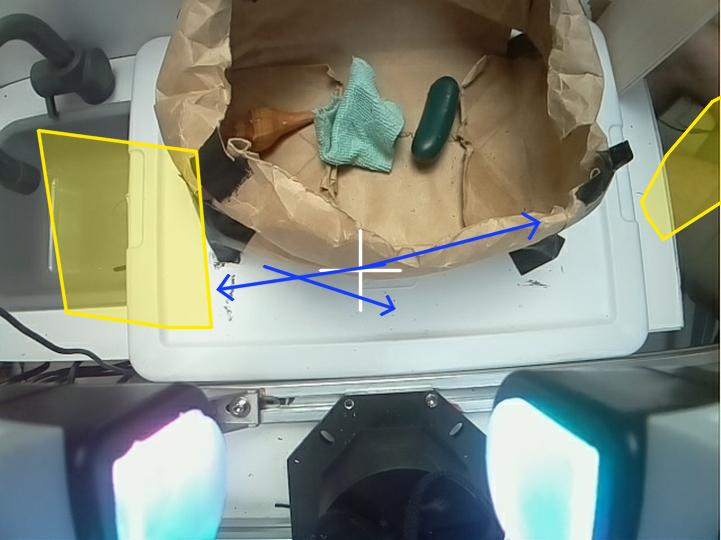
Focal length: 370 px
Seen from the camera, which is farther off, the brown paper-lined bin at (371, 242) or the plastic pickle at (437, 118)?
plastic pickle
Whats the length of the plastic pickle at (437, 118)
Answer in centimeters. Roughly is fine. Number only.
7
